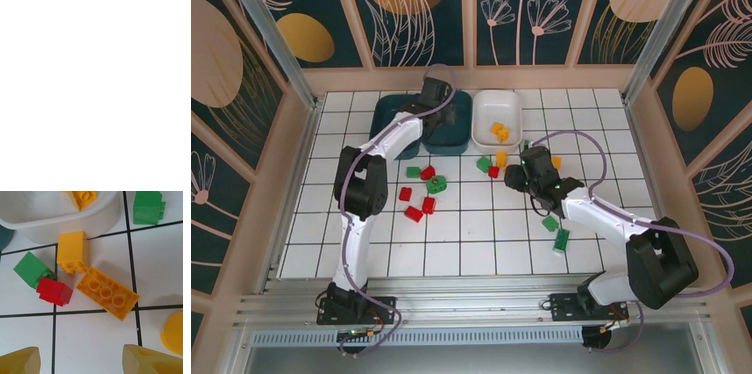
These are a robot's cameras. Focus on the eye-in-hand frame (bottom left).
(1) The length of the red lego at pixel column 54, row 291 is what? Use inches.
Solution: 1.6 inches
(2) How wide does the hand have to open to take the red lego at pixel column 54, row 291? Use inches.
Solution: 1.1 inches
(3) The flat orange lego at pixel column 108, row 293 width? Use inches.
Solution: 1.2 inches
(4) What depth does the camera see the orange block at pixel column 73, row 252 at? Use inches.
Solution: 8.1 inches
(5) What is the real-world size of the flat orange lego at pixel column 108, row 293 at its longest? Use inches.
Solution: 2.5 inches
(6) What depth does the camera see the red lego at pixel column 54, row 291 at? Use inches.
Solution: 7.9 inches
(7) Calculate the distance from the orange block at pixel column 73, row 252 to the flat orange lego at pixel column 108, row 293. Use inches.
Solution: 2.4 inches
